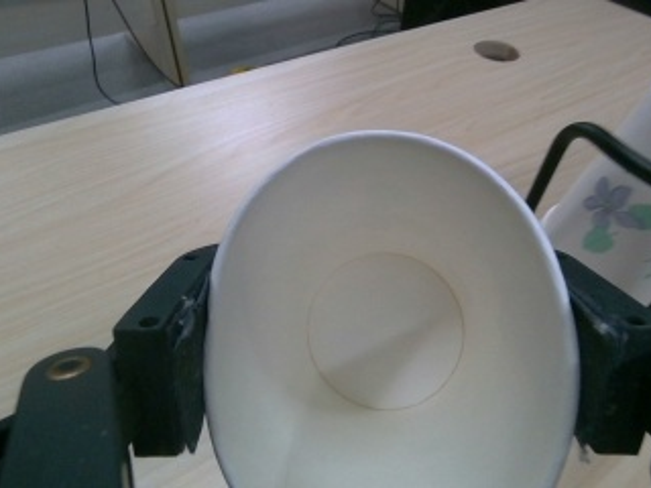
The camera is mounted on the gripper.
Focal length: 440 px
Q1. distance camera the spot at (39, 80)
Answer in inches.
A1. The spot at (39, 80) sits about 62.2 inches away.

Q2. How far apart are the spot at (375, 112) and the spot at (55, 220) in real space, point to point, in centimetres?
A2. It's about 26.3 centimetres.

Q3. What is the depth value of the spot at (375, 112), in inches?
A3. Somewhere near 15.4 inches.

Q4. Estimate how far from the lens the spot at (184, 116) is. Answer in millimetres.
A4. Maybe 372 millimetres.

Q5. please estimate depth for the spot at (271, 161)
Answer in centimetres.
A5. The spot at (271, 161) sits about 33.8 centimetres away.

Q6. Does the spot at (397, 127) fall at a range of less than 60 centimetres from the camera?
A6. yes

